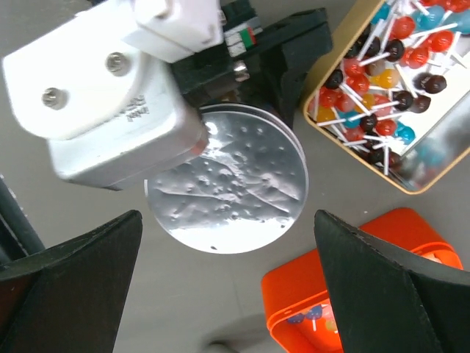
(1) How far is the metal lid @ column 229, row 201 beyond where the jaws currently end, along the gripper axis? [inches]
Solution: It's 0.4 in.
